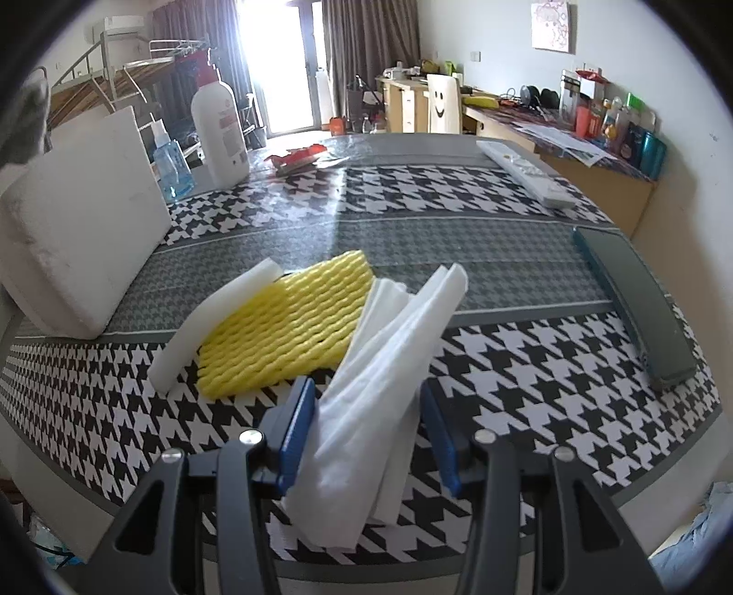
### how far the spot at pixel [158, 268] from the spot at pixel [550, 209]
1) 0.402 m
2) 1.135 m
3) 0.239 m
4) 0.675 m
1

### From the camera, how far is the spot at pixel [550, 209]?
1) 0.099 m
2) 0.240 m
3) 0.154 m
2

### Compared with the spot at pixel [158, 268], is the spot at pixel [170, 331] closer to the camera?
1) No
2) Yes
2

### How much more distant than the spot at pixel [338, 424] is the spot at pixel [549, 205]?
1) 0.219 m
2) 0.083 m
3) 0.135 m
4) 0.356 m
3

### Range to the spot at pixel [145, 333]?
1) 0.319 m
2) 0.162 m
2

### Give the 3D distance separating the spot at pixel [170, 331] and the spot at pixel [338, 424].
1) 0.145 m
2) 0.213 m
1

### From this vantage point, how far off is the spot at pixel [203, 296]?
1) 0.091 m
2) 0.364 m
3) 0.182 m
3

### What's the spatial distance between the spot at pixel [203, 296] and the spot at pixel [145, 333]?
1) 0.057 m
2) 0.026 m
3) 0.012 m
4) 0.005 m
1

